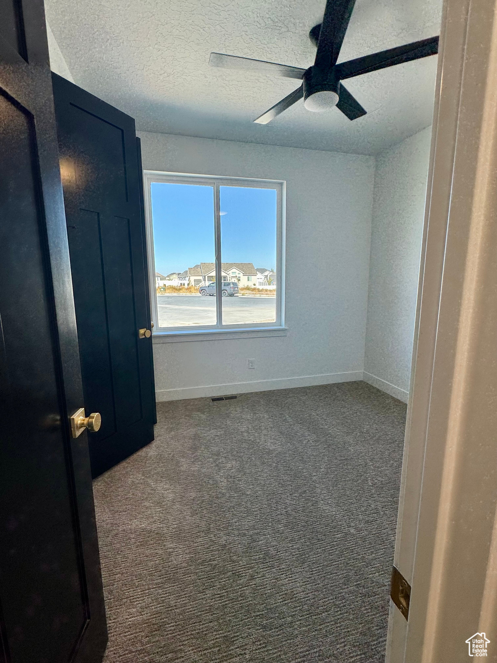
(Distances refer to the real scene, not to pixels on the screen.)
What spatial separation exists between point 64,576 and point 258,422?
2.09 m

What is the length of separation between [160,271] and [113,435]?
180 centimetres

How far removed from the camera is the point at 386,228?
3.34 m

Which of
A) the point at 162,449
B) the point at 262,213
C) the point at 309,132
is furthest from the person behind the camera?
the point at 262,213

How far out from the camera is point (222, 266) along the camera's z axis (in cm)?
333

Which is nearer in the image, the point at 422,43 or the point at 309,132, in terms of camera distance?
the point at 422,43

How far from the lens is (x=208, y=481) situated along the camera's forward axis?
6.54ft

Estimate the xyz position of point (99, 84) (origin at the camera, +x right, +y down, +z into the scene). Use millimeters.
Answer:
(-1082, -1797, 2119)

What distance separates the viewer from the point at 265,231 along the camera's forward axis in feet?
11.1

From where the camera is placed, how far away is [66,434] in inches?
32.3

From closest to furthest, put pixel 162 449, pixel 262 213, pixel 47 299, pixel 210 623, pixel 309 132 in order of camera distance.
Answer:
pixel 47 299, pixel 210 623, pixel 162 449, pixel 309 132, pixel 262 213

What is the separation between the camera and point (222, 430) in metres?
2.66

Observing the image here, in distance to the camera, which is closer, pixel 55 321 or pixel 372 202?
pixel 55 321

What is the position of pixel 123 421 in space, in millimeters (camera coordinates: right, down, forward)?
(-939, 677, 2182)

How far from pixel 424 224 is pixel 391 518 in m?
1.87

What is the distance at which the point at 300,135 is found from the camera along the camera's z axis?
2863mm

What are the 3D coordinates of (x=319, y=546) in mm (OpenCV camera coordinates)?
(363, 1106, 1500)

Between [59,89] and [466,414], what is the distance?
2.21 m

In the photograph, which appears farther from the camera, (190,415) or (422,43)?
(190,415)

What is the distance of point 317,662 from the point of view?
41.2 inches

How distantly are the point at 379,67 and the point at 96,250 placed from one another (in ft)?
6.17

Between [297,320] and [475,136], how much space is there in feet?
10.7

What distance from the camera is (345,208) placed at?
3.46 metres
